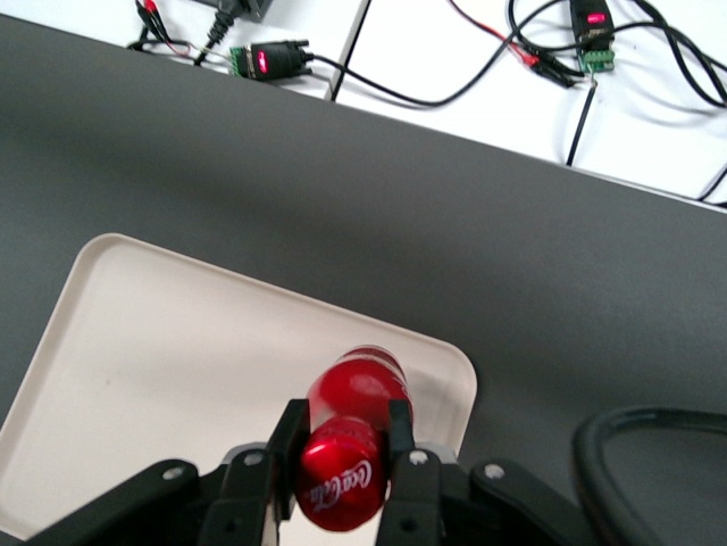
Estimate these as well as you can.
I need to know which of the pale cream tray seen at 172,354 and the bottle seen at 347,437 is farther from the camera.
the pale cream tray
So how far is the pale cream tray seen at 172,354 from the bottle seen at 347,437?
320 mm
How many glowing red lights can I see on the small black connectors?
There are two glowing red lights.
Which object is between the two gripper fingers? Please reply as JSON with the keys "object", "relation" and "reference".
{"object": "red Coca-Cola item", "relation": "between", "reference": "gripper fingers"}
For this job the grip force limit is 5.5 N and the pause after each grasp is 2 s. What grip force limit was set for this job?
5.5 N
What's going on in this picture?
A black gripper is around a shiny red Coca-Cola item over a pale cream tray on a dark grey surface, with cables and small electronic connectors on a white surface behind.
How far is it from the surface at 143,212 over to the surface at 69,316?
119 mm
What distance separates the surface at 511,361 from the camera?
366 mm
